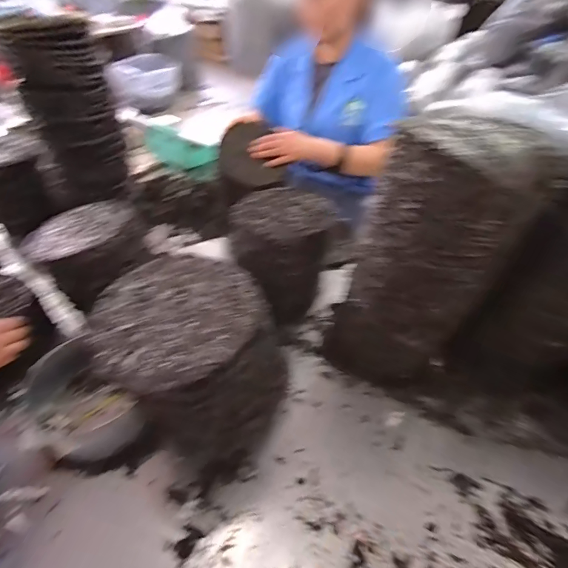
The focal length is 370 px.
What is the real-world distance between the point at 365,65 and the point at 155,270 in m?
0.822

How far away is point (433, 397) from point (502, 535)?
0.688 ft

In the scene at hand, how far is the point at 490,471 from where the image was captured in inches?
23.64

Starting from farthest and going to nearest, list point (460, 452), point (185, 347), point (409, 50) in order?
point (409, 50) > point (460, 452) > point (185, 347)

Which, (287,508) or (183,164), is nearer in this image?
(287,508)

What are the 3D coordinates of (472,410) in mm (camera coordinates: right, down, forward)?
(330, 222, 659)

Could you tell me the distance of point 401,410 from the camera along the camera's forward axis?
657 millimetres

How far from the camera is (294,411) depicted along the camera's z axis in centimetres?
65.5

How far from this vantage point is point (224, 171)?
972 mm

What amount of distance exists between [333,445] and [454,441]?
20.2 centimetres

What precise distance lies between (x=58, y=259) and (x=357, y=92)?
0.832 metres

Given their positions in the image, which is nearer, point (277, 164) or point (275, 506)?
point (275, 506)

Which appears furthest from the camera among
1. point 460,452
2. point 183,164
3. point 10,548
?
point 183,164

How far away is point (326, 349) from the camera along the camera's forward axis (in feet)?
2.467

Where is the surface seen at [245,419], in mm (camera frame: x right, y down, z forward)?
(-57, 195, 540)

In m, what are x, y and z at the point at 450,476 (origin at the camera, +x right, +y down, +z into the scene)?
(0.257, 0.297, 0.581)

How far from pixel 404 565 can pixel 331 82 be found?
3.505ft

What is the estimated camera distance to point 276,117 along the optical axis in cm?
119.6

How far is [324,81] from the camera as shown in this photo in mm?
1046

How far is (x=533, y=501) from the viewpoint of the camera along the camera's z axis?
1.835 ft

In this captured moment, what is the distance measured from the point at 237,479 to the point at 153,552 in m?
0.140

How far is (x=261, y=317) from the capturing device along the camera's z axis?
0.463m

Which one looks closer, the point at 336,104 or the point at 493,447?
the point at 493,447
